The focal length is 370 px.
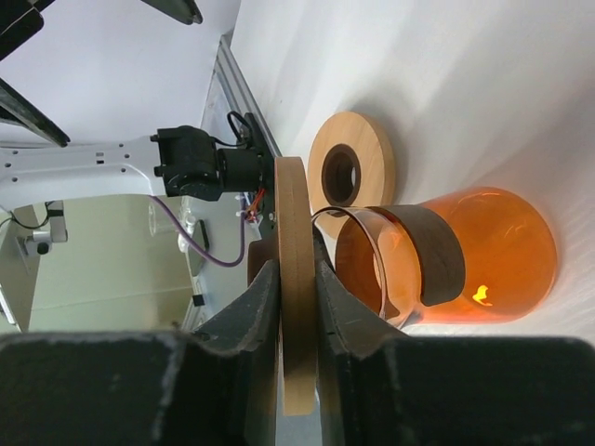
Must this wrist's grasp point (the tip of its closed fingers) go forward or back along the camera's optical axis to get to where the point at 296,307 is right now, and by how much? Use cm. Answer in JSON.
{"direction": "back", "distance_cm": 3.1}

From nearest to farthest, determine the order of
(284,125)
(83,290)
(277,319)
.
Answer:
(277,319) → (284,125) → (83,290)

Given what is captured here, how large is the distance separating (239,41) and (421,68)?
42.1cm

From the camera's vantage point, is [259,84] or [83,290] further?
[83,290]

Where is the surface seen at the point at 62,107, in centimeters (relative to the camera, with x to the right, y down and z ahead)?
(-45.2, -22.3, 67.9)

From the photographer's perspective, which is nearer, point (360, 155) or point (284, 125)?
point (360, 155)

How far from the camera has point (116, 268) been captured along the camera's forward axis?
175.0 cm

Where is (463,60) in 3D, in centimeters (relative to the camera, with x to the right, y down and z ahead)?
(11.4, -11.6, 25.4)

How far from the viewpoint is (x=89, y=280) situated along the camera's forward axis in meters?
1.698

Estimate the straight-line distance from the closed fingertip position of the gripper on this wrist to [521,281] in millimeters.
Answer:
142

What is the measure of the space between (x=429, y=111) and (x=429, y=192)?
0.208 ft

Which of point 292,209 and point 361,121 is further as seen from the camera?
point 361,121

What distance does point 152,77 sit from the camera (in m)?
0.691

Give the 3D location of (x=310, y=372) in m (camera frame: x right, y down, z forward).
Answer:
(0.003, 0.048, 0.118)

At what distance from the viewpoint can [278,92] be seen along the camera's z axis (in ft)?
1.626

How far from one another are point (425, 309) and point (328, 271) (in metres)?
0.080

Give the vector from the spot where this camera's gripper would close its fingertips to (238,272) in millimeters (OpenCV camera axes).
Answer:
(-114, 69, 515)

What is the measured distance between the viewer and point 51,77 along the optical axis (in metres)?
0.629

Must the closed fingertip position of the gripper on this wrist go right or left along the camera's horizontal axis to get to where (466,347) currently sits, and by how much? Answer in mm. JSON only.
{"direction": "right", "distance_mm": 16}

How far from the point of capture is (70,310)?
168.1cm

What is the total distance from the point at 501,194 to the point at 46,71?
0.729 metres

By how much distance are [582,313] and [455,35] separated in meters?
0.200

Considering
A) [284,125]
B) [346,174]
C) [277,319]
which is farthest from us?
[284,125]

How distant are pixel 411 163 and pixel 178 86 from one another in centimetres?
58.7

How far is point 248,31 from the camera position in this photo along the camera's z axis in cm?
57.3

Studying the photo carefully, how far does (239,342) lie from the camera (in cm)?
6.9

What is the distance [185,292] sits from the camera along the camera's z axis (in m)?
1.909
